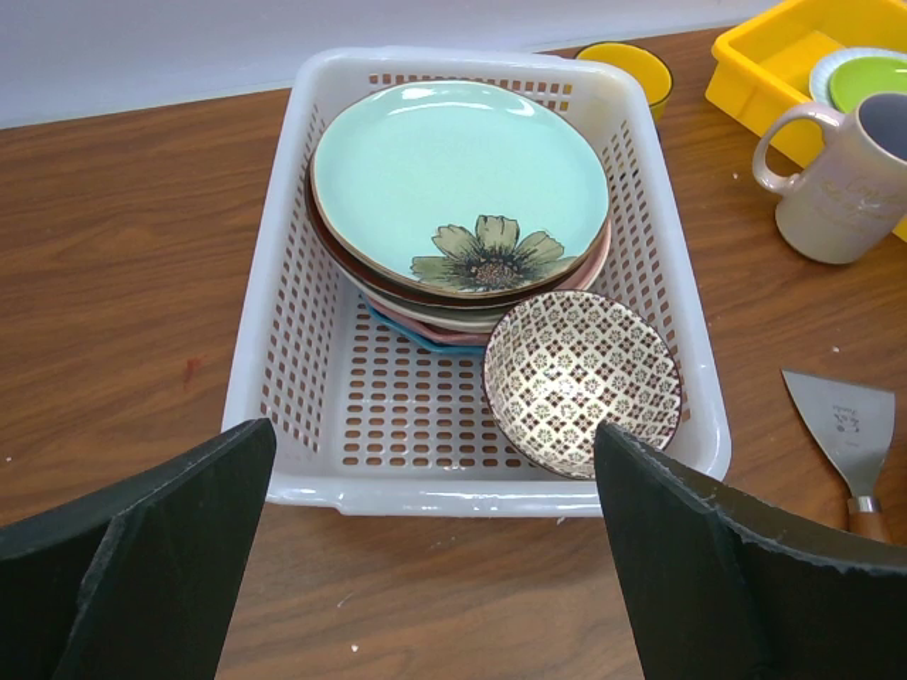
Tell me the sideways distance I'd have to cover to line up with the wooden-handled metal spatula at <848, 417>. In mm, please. Right 302 millimeters.
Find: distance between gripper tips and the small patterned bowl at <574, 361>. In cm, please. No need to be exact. Approx. 23 centimeters.
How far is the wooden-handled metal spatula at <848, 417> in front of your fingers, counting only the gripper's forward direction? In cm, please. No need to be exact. Approx. 15 centimeters.
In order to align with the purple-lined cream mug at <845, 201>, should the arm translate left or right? Right.
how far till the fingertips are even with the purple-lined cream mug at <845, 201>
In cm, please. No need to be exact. Approx. 29 centimeters.
